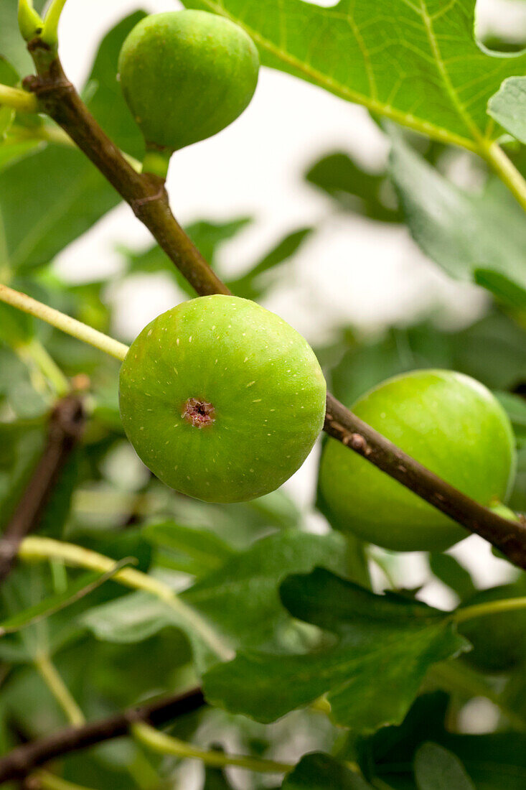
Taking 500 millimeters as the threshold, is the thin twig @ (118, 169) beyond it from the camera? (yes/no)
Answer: no
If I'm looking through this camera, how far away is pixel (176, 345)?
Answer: ~230 millimeters
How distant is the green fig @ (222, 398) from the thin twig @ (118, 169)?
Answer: ~74 millimeters
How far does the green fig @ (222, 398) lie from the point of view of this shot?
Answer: ~232 millimeters
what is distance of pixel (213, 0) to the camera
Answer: ~326 millimeters
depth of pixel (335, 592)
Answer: ~323 millimeters
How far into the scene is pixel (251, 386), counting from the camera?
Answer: ~231 millimeters
